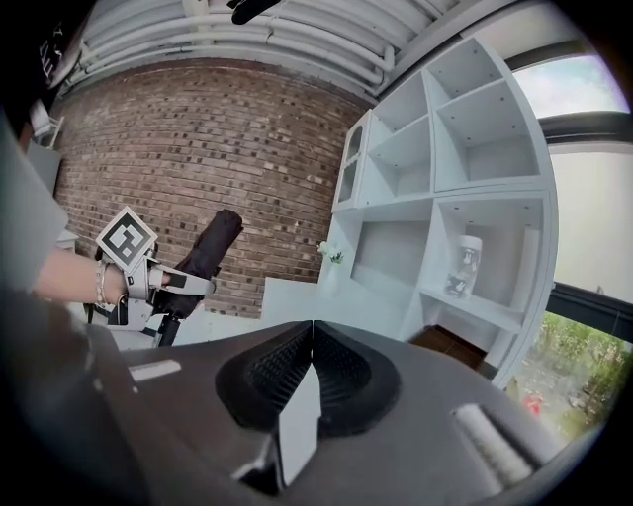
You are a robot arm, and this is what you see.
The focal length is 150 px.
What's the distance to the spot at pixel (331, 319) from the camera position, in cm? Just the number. 57.2
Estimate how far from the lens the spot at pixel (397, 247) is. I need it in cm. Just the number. 76.5
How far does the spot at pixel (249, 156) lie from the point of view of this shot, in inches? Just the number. 33.8
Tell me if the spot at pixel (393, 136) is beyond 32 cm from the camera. yes
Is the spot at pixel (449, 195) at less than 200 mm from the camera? no
